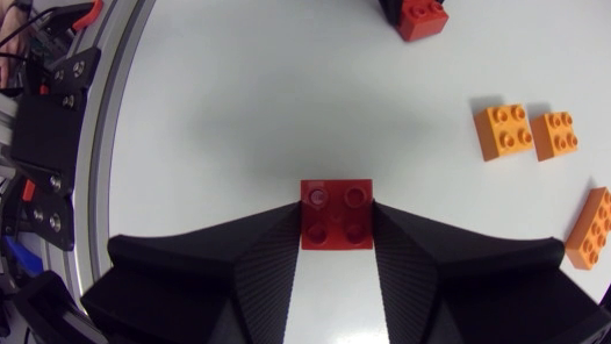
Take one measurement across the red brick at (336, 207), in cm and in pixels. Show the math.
True size ≈ 3.2 cm
Opposite edges: (336, 179), (336, 250)
Apparent size = 250 − 179 = 71 px
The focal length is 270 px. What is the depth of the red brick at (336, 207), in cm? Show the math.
Distance from the camera = focal length × true size / apparent size = 270 × 3.2 / 71 = 12.2 cm
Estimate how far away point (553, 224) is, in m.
0.143
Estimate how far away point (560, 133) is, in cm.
14.0
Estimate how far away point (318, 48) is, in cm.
17.4
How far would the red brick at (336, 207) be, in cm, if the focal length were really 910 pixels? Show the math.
Distance from the camera = focal length × true size / apparent size = 910 × 3.2 / 71 = 41.0 cm
